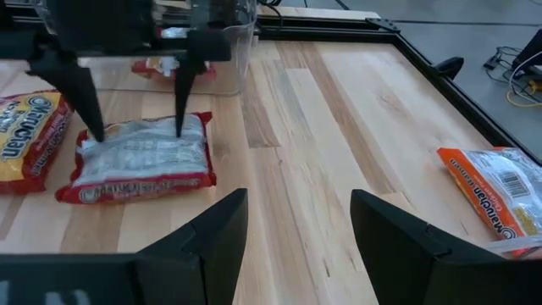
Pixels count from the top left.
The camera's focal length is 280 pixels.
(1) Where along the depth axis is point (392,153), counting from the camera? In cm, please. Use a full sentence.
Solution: In this image, the depth of point (392,153) is roughly 36.9 cm.
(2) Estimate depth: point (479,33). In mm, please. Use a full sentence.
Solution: Point (479,33) is at a depth of 3691 mm.
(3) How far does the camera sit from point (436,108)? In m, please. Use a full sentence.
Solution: In this image, the depth of point (436,108) is roughly 0.457 m.
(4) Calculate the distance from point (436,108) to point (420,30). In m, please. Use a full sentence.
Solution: The direct distance between point (436,108) and point (420,30) works out to 3.759 m.
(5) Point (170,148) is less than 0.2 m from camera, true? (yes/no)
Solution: no
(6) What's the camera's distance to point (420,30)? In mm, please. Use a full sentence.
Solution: Along the camera's viewing axis, point (420,30) is 3500 mm out.
